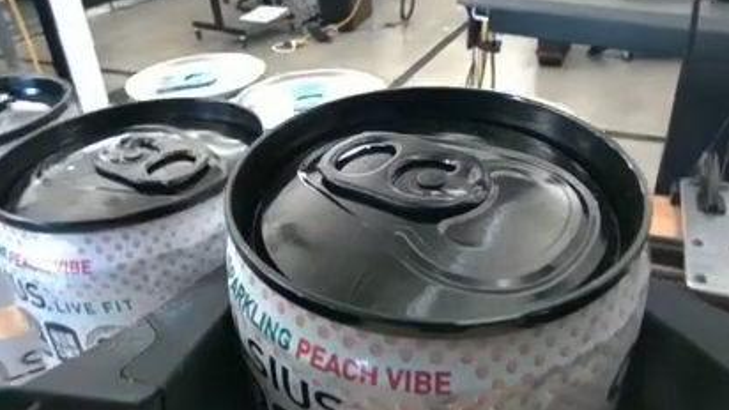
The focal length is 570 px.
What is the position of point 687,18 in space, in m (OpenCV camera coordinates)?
(0.412, -0.238, 0.709)

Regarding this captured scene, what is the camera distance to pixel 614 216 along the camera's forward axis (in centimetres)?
7.9

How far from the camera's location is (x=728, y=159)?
76.2 centimetres

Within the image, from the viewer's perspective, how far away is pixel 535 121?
0.092 meters

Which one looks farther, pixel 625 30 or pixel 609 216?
pixel 625 30

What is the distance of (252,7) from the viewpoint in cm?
440.0

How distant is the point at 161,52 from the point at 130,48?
31.9 centimetres

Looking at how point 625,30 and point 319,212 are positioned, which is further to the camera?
point 625,30

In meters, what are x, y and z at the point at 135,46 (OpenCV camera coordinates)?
(-1.682, -1.165, 4.153)

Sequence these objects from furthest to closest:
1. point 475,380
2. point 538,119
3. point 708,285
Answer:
1. point 708,285
2. point 538,119
3. point 475,380

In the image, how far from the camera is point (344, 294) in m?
0.069

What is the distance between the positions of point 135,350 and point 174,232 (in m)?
0.041

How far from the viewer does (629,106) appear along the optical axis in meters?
2.830

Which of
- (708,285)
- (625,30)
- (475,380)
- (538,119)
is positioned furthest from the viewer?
(625,30)

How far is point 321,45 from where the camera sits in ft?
12.687

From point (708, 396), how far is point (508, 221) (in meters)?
0.031

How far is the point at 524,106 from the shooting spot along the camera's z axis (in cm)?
9.3

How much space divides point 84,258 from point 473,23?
930 mm

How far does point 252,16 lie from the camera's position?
4153 millimetres

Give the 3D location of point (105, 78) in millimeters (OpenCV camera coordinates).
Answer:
(-1617, -791, 3540)

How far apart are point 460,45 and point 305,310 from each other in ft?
12.515

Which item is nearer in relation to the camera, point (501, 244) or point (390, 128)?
point (501, 244)

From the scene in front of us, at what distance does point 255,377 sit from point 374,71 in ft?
11.144
